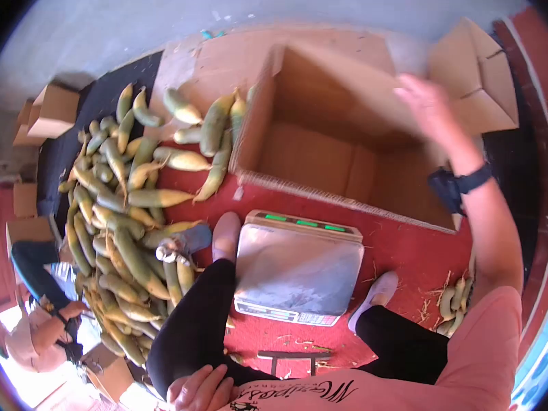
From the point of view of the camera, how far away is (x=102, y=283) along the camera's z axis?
53.4 centimetres

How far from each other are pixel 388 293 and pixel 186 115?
876 mm

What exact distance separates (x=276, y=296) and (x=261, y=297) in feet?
0.138

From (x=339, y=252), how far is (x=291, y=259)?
0.130 m

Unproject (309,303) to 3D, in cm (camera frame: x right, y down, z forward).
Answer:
(9.8, 27.1, 53.3)

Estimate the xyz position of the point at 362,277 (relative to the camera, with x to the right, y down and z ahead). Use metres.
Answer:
(0.287, 0.234, 0.615)

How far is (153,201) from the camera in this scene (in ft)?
1.918

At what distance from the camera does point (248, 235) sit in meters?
0.541

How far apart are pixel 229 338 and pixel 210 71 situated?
99.2 cm

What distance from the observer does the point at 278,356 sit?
667 millimetres

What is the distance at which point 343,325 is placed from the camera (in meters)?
0.635

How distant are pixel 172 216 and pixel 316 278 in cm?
49.8

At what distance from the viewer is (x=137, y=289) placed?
0.517 m

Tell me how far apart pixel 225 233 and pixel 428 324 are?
91.9 centimetres

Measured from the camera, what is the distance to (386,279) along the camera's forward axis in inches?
23.14

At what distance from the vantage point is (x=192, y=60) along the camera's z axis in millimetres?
623

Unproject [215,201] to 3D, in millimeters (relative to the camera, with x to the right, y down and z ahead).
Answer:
(-183, -12, 642)

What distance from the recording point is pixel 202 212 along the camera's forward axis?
0.648 metres
